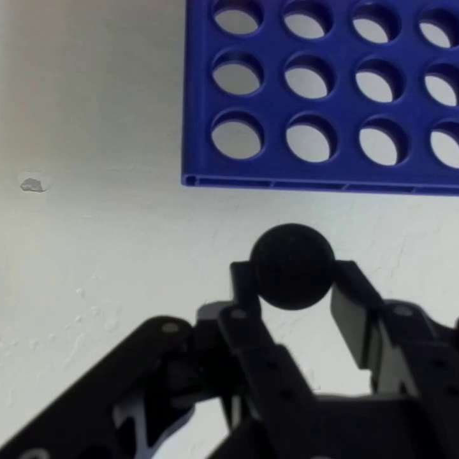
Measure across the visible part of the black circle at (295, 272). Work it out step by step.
Actual size ≈ 3.1 cm
Opposite edges: (283, 225), (304, 308)
Size in the image = √((304 - 283)² + (308 - 225)²) = 86 px
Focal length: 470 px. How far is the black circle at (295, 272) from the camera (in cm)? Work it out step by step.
Distance from the camera = focal length · actual size / size in the image = 470 · 3.1 / 86 = 16.9 cm
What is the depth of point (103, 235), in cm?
28.8
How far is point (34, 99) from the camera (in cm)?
28.9
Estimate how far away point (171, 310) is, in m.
0.293
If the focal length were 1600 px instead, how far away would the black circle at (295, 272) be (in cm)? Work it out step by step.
Distance from the camera = focal length · actual size / size in the image = 1600 · 3.1 / 86 = 57.7 cm
